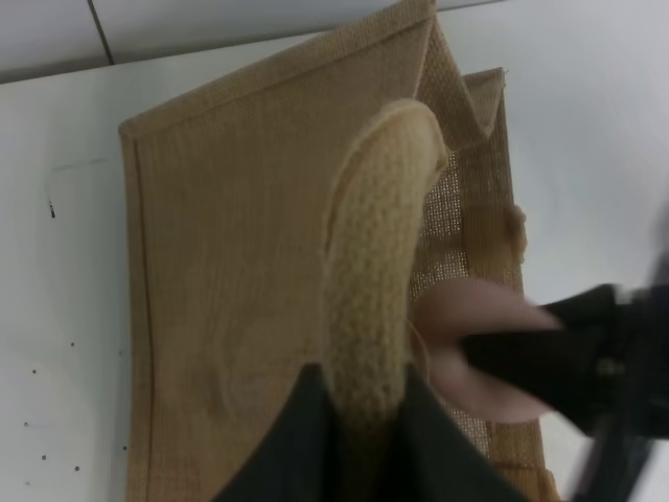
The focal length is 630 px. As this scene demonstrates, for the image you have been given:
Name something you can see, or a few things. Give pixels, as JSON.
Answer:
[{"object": "peach", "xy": [470, 325]}]

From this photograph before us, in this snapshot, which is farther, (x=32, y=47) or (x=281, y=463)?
(x=32, y=47)

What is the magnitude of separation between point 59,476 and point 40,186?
0.19 m

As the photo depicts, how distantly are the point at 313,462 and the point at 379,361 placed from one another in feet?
0.06

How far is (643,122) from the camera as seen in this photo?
43.1cm

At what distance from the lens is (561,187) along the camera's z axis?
413 mm

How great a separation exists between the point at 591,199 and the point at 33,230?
1.201ft

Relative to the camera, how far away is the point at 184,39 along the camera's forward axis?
463 mm

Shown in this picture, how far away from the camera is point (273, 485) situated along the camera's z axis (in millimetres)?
81

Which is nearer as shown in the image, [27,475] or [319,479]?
[319,479]

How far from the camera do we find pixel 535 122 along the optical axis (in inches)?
16.49

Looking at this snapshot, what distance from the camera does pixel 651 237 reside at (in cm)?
41.5

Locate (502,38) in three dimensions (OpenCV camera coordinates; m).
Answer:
(0.108, -0.145, 0.427)

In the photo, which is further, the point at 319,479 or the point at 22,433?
the point at 22,433

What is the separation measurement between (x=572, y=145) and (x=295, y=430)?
1.232ft

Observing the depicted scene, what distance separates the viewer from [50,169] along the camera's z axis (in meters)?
0.43

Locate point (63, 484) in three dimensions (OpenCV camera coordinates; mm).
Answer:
(-173, 143, 399)

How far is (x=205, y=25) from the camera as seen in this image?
0.46 m
